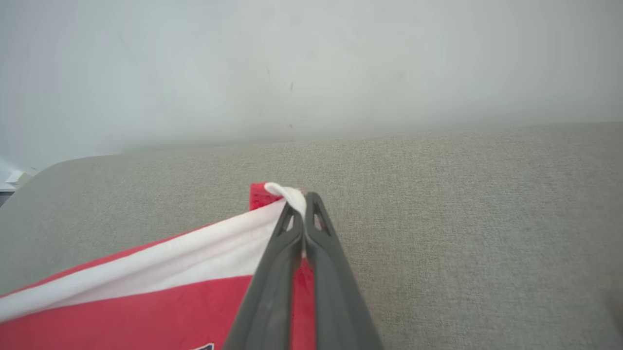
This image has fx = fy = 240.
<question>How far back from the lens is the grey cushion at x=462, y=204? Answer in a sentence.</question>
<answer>It's about 0.216m away.</answer>
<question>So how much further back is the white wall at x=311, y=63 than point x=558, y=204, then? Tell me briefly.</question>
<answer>0.177m more distance.</answer>
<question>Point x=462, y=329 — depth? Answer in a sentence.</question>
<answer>It's about 0.156m away.</answer>
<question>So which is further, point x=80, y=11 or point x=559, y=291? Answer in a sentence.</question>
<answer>I think point x=80, y=11.</answer>
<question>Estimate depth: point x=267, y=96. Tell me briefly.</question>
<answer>0.436m.</answer>
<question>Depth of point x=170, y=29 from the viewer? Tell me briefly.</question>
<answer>0.357m from the camera.</answer>
